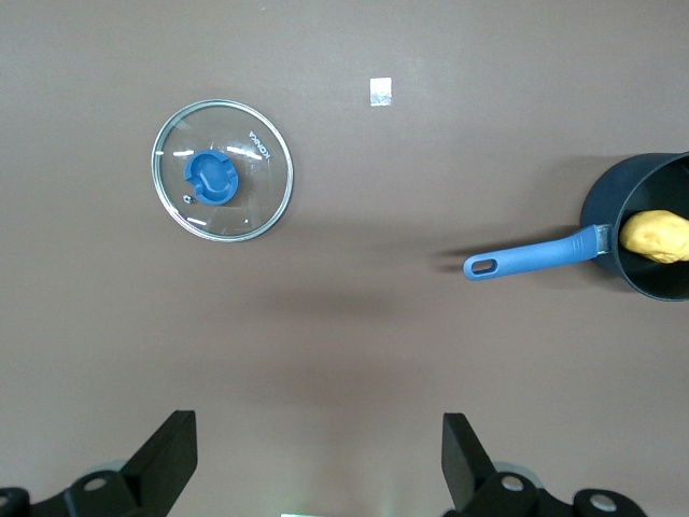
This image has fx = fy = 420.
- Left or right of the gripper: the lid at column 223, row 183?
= left
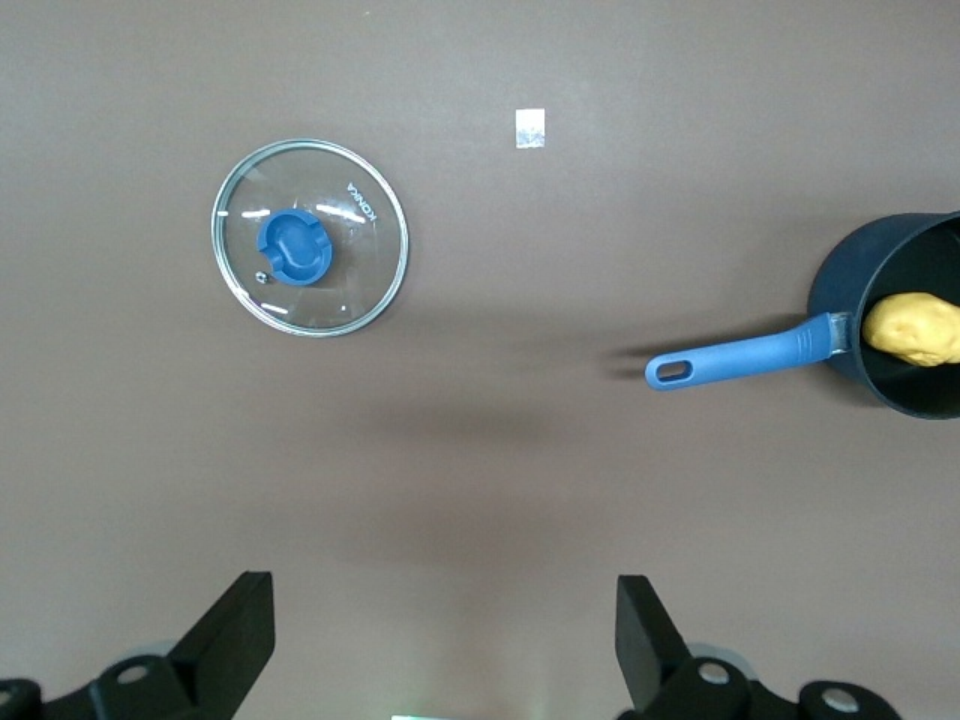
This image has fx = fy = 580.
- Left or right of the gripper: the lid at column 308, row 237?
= left
